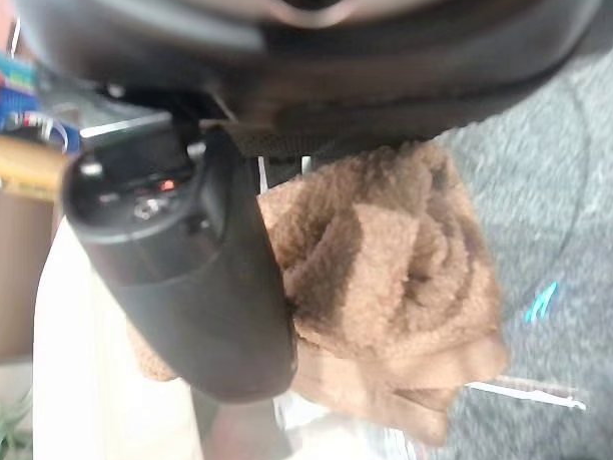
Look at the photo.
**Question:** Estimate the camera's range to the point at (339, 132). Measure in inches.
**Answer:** 2.7 inches

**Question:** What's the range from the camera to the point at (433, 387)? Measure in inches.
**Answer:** 3.9 inches

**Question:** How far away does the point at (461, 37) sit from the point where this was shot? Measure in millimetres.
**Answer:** 46 millimetres

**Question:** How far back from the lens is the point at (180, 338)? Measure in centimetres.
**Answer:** 6.9 centimetres

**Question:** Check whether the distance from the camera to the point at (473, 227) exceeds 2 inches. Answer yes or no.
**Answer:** yes

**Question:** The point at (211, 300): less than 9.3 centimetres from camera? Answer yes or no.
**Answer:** yes

